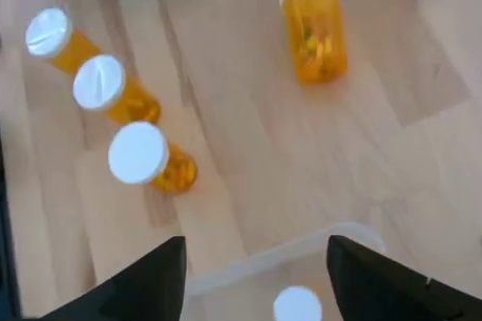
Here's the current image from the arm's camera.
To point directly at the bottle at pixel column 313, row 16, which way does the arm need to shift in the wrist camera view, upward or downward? Up
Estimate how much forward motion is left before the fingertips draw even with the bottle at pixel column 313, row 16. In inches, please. 7.1 in
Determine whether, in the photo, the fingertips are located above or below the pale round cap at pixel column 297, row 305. Above
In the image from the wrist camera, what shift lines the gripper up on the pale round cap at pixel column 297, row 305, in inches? 1.2 in to the right; 2.7 in down
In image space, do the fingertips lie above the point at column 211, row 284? Yes
